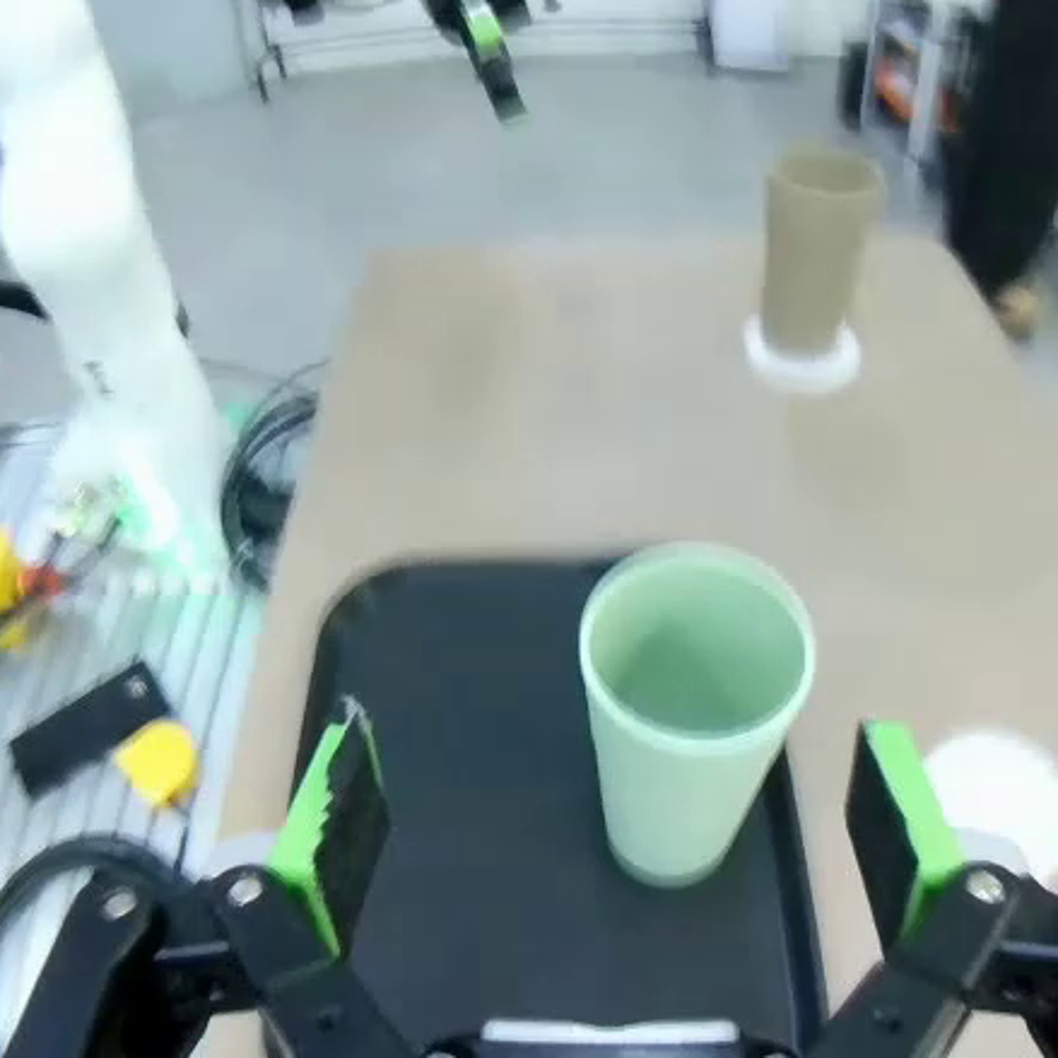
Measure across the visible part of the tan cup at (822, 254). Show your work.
Actual size ~ 7.1 cm
Endpoints: (768, 252), (862, 257)
Apparent size = sqrt((862 - 768)**2 + (257 - 252)**2) = 94 px
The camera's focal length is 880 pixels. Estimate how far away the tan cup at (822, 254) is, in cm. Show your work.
Depth = focal length * actual size / apparent size = 880 * 7.1 / 94 = 66.5 cm
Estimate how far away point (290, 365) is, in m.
2.106
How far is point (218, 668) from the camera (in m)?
0.658
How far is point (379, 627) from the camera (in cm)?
51.2
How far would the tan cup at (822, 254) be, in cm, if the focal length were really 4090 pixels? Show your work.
Depth = focal length * actual size / apparent size = 4090 * 7.1 / 94 = 308.9 cm
